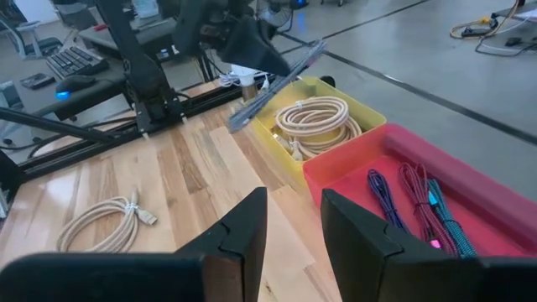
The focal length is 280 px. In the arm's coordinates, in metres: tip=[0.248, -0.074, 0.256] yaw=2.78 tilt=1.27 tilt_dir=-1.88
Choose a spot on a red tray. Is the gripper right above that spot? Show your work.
Red tray: at (495, 214)
Going straight down, the gripper lands: below the picture
Gap right in the picture ≈ 0.239 m
Gap up in the picture ≈ 0.152 m
Picture right, in the arm's axes = (cos(yaw), sin(yaw)) = (cos(2.78), sin(2.78)) = (-0.935, 0.354)
Picture up, in the arm's axes = (-sin(yaw), cos(yaw)) = (-0.354, -0.935)
Move = gap right · picture right + gap up · picture up = 0.239 · (-0.935, 0.354) + 0.152 · (-0.354, -0.935) = (-0.277, -0.058) m
New position = tip + move = (0.248, -0.074) + (-0.277, -0.058) = (-0.029, -0.132) m
Length of the move = √((-0.277)² + (-0.058)²) = 0.283 m
Lined up (within 0.02 m)? 0.283 ≥ 0.02, so no
